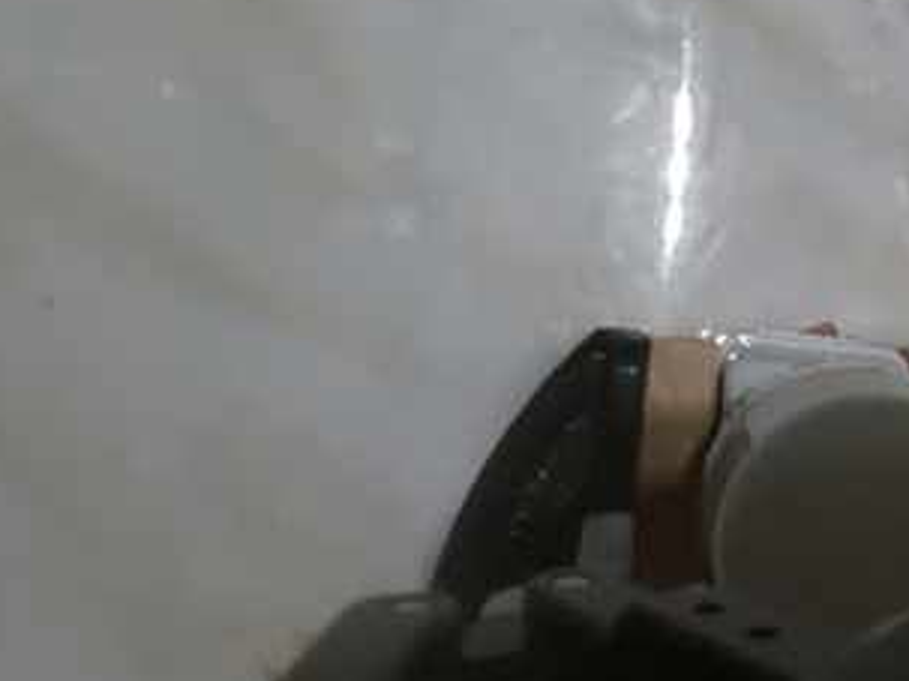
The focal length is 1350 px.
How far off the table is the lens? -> 31 cm
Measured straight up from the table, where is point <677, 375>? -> 3 cm
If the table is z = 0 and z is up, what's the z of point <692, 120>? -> 0 cm
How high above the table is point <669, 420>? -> 3 cm
